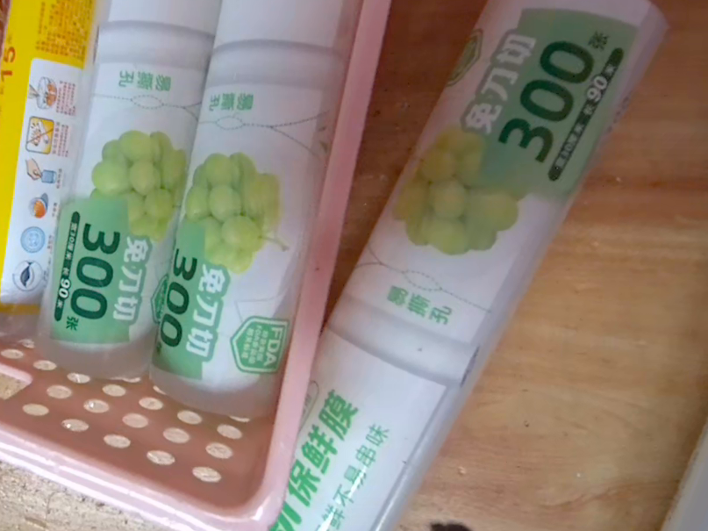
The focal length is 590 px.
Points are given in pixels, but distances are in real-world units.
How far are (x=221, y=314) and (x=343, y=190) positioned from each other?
6.3cm

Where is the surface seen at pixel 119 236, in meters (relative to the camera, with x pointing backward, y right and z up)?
(-0.193, -0.081, 0.009)

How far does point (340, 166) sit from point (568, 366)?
12.7 centimetres

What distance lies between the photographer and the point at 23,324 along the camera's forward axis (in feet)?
0.68

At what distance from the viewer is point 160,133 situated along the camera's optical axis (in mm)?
194

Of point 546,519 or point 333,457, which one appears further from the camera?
point 546,519

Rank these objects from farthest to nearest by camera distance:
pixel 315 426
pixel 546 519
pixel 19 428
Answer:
pixel 546 519, pixel 315 426, pixel 19 428

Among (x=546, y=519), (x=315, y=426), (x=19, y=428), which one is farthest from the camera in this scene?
(x=546, y=519)

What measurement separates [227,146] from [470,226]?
0.08 metres

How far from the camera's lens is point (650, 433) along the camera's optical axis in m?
0.24

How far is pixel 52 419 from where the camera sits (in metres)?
0.17

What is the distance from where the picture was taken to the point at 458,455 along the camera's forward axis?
0.805ft

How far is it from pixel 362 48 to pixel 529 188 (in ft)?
0.22

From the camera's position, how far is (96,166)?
0.19 m

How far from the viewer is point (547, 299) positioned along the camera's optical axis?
0.793ft

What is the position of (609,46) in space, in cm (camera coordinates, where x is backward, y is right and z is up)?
(-19.0, 6.6, 5.7)

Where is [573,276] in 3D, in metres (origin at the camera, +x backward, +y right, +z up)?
(-0.241, 0.071, -0.003)

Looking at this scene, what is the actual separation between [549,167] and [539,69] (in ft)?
0.09

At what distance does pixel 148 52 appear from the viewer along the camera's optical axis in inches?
7.39

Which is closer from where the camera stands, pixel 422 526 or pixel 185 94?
pixel 185 94

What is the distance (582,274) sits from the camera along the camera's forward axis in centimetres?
24.1

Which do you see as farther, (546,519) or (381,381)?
(546,519)

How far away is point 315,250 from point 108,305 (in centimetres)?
8.5
